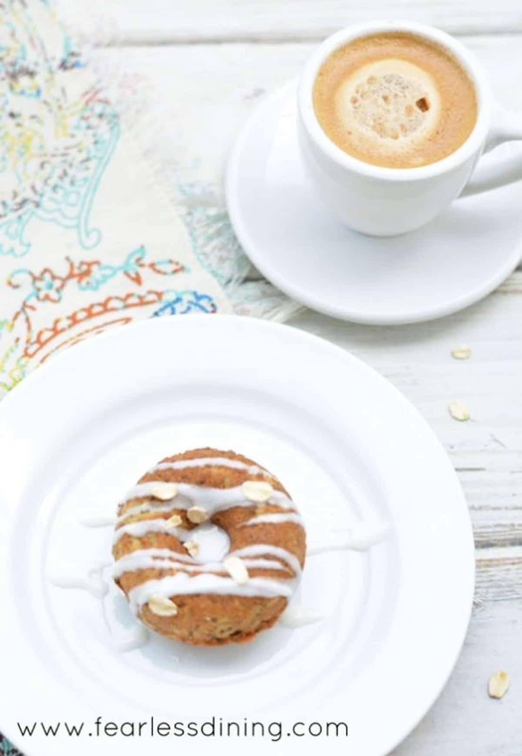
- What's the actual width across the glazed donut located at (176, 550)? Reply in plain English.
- Looks like 6.9 cm.
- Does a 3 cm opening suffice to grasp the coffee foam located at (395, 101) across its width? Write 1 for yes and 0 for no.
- 0
